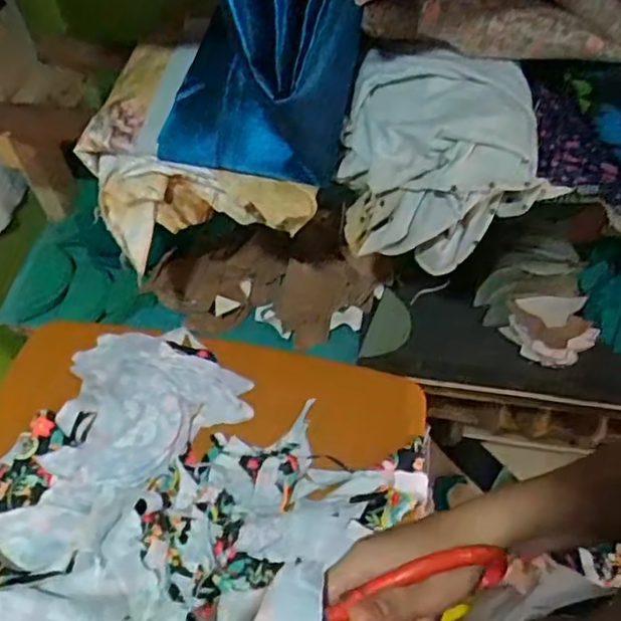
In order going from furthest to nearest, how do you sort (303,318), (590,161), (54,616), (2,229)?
(2,229)
(303,318)
(590,161)
(54,616)

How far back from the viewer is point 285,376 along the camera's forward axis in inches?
28.75

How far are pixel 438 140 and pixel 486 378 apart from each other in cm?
33.7

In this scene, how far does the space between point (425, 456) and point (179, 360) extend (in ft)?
0.934

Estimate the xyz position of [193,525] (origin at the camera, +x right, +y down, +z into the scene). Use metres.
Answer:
(-0.108, 0.199, 0.591)

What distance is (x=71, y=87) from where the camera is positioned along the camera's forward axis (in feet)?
2.898

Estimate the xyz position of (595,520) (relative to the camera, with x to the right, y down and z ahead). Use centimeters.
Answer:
(17.8, 13.1, 40.0)

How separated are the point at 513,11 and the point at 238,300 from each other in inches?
19.33

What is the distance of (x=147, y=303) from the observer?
87.2 centimetres

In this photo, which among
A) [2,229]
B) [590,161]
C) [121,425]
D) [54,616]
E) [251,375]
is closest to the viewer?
[54,616]

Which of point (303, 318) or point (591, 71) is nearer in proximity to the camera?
point (591, 71)

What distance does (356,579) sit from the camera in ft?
1.220

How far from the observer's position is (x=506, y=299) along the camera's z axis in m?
0.807

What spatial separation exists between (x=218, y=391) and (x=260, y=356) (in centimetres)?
6.7

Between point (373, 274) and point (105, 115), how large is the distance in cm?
38.2

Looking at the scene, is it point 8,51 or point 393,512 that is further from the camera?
point 8,51

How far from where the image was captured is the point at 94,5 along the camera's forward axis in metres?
0.744

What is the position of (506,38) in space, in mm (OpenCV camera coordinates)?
(179, -248, 582)

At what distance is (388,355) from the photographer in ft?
2.664

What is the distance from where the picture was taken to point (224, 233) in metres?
0.893

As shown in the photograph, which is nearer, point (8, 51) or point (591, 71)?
point (591, 71)

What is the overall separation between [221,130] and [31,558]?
0.439 meters

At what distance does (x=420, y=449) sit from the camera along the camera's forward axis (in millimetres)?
634
